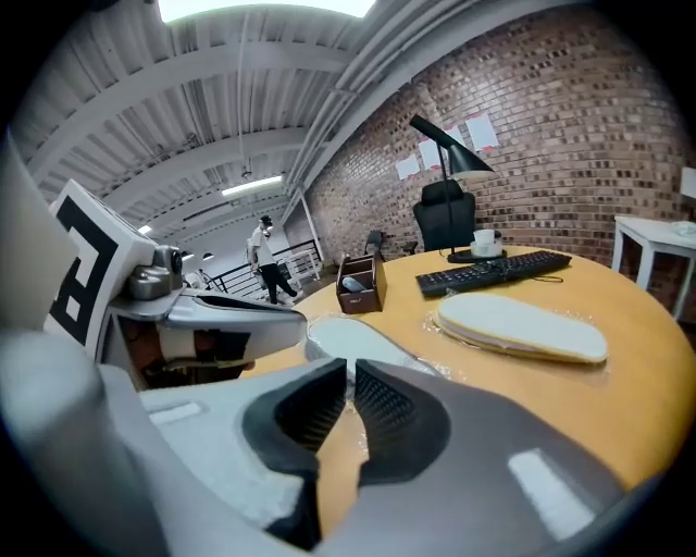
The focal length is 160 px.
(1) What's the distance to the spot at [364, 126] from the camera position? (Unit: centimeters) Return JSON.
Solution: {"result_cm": 179.2}
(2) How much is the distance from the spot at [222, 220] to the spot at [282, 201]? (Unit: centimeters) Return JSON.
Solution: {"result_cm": 195.2}
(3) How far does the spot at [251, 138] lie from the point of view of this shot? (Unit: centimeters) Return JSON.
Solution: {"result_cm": 190.6}
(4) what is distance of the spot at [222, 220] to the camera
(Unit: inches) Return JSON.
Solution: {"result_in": 160.6}
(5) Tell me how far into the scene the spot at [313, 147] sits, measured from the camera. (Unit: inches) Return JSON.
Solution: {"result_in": 95.2}
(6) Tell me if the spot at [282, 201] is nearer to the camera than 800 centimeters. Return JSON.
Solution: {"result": true}
